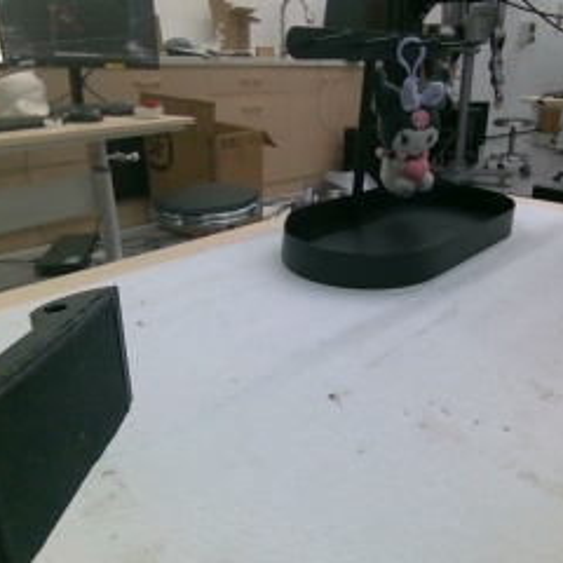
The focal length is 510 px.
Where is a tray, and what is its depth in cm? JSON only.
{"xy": [371, 240], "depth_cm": 51.4}
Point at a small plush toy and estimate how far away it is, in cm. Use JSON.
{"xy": [407, 106], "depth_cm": 49.3}
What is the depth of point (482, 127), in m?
3.683
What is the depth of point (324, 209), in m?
0.532
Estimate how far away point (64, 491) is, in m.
0.068
